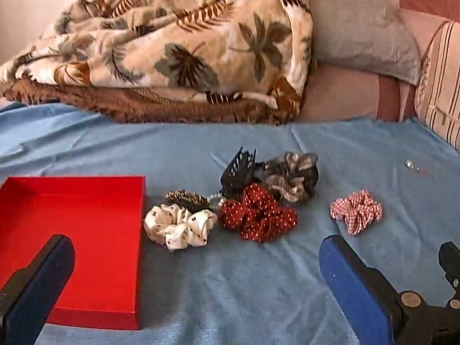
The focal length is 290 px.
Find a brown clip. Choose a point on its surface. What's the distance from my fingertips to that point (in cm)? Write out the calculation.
Where the fingertips would meet: at (197, 228), depth ≈ 13.1 cm
Brown clip: at (186, 200), depth ≈ 38.3 cm
Forward = object depth − fingertip depth = 38.3 − 13.1 = 25.2 cm
Right of the fingertips ≈ -1.5 cm
Down from the fingertips ≈ 2.9 cm
Total distance = √(forward² + right² + down²) = √(25.2² + (-1.5)² + 2.9²) = 25.4 cm
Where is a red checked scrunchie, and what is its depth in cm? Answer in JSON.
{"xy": [356, 211], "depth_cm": 35.9}
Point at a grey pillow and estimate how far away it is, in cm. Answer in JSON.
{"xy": [361, 34], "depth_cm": 63.2}
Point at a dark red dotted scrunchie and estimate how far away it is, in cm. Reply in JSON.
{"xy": [257, 216], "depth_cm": 36.7}
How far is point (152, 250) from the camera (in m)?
0.350
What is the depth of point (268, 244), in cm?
35.8
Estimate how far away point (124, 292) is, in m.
0.285
